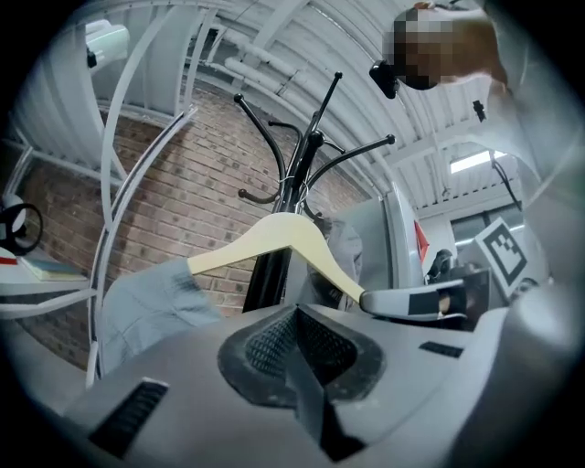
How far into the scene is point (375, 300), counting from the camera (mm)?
Roughly 118 millimeters

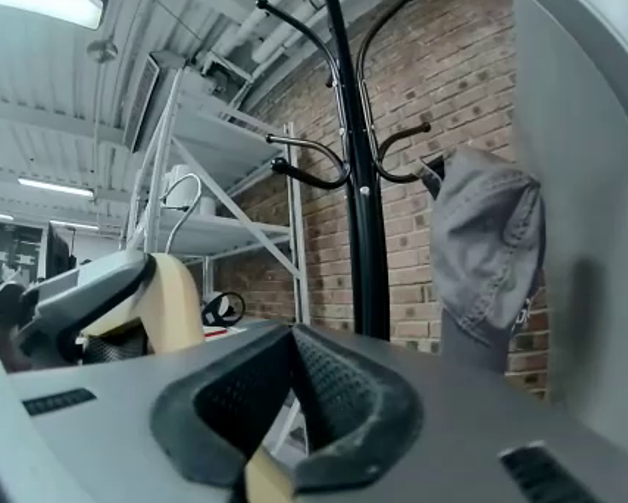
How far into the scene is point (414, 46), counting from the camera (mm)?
Roughly 666 millimeters

